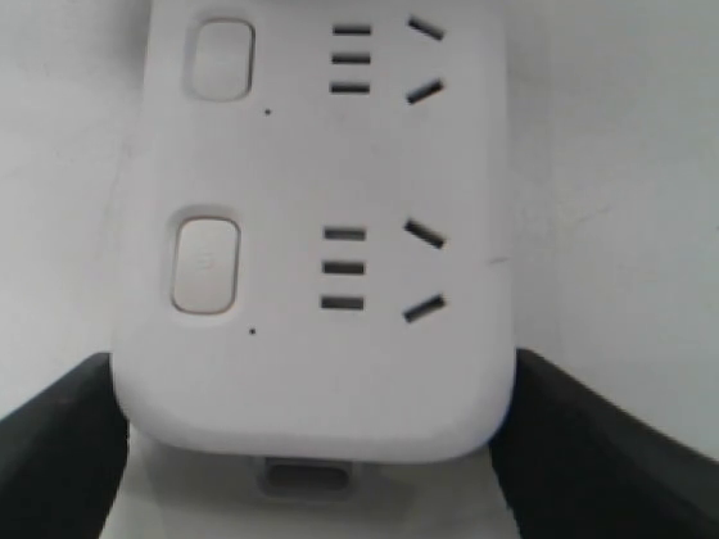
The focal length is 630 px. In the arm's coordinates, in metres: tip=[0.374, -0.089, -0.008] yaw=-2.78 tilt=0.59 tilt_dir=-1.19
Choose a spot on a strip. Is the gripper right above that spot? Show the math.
Strip: at (308, 359)
Going straight down, the gripper lands at: (314, 422)
Gap right in the image ≈ -0.001 m
Gap up in the image ≈ 0.010 m
Image right, in the arm's axes = (cos(yaw), sin(yaw)) = (cos(-2.78), sin(-2.78)) = (-0.935, -0.354)
Image up, in the arm's axes = (-sin(yaw), cos(yaw)) = (0.354, -0.935)
Move = gap right × image right + gap up × image up = -0.001 × (-0.935, -0.354) + 0.010 × (0.354, -0.935) = (0.004, -0.009) m
New position = tip + move = (0.374, -0.089) + (0.004, -0.009) = (0.378, -0.098) m
Distance to move = √(0.004² + (-0.009)²) = 0.010 m
Lined up (within 0.02 m)? 0.010 < 0.02, so yes
